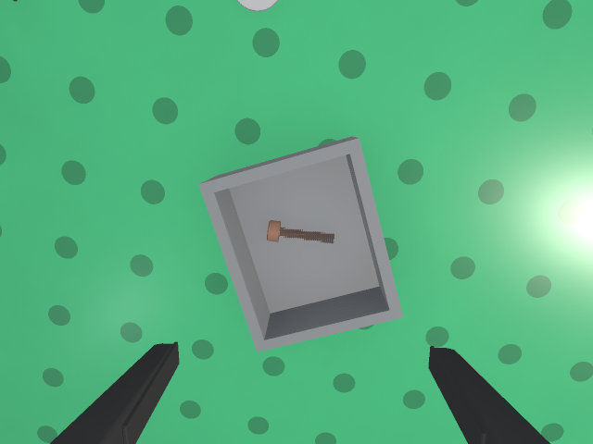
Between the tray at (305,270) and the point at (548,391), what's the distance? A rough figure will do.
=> 17 cm
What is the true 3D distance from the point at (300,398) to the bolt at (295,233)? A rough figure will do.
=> 11 cm
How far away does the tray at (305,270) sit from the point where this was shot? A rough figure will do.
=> 22 cm
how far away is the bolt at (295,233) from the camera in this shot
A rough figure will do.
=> 21 cm
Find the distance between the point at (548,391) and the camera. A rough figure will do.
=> 23 cm
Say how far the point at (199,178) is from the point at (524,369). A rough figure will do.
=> 22 cm
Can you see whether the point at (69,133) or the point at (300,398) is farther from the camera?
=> the point at (300,398)
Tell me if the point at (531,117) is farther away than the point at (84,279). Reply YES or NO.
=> NO
